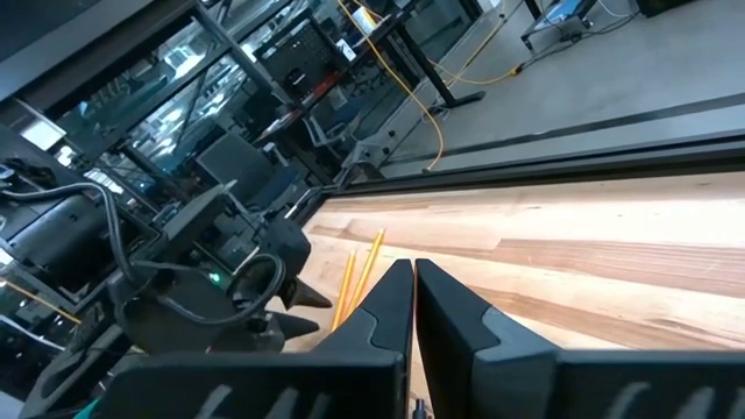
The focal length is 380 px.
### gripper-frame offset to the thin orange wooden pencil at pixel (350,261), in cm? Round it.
left: 5, then down: 19, then forward: 36

